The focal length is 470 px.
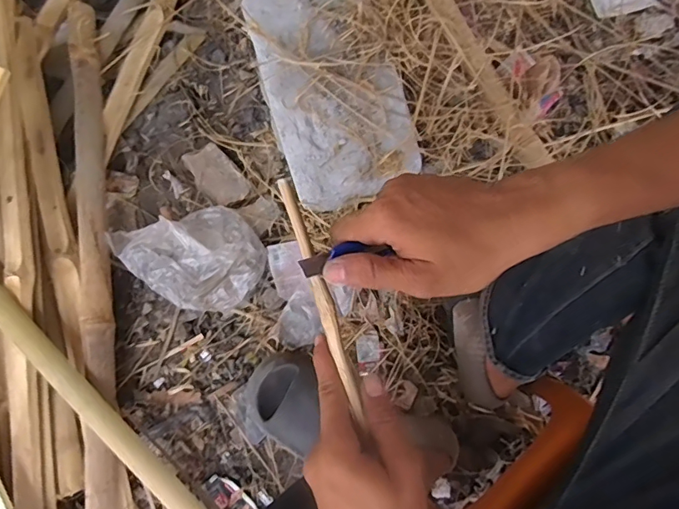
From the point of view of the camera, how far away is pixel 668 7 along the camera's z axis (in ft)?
2.61

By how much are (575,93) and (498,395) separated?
1.697 ft

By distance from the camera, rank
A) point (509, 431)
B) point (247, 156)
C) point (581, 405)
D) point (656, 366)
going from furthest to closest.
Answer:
point (247, 156) > point (509, 431) > point (581, 405) > point (656, 366)

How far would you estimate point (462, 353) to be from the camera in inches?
26.61

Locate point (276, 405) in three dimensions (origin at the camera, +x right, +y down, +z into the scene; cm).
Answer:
(-9.2, 21.9, 67.9)

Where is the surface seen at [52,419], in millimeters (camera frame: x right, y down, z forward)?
(-387, 222, 629)

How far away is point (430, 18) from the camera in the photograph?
689 mm

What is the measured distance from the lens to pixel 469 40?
729 mm

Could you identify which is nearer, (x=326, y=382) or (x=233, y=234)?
(x=326, y=382)

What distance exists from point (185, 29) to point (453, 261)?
688 millimetres

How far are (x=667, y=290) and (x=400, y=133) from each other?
41.9 cm

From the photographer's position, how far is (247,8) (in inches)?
27.96

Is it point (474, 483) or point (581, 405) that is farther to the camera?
point (474, 483)

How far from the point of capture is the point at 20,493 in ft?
1.97

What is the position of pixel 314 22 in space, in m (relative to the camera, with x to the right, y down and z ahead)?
(-0.038, -0.344, 0.695)

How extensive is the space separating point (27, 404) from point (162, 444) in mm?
185

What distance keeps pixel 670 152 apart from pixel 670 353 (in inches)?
7.64

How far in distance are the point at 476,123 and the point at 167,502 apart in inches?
27.88

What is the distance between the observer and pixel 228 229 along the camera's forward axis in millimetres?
712

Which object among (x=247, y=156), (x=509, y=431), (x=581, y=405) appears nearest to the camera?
(x=581, y=405)

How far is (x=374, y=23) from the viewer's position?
0.70 m

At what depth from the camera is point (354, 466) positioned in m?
0.30

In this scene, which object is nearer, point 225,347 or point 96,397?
point 96,397
